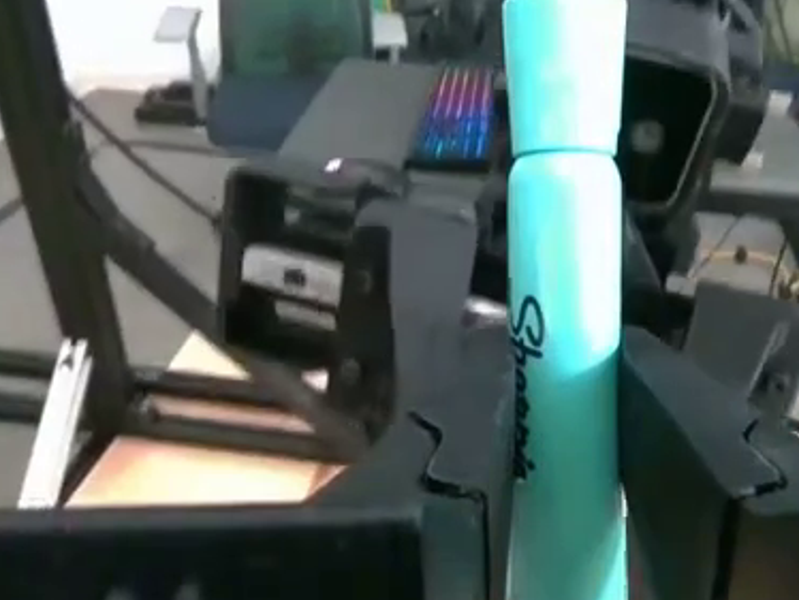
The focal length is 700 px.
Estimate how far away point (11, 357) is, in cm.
66.6
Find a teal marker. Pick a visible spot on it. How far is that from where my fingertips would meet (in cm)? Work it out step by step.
Where the fingertips would meet: pixel (570, 353), depth ≈ 10.9 cm
Teal marker: pixel (562, 216), depth ≈ 9.3 cm
Ahead = object depth − fingertip depth = 9.3 − 10.9 = -1.6 cm
Right of the fingertips ≈ -0.2 cm
Down from the fingertips ≈ -2.1 cm
Total distance = √(ahead² + right² + down²) = √((-1.6)² + (-0.2)² + (-2.1)²) = 2.6 cm
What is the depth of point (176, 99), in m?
3.42
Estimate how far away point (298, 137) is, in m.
1.04
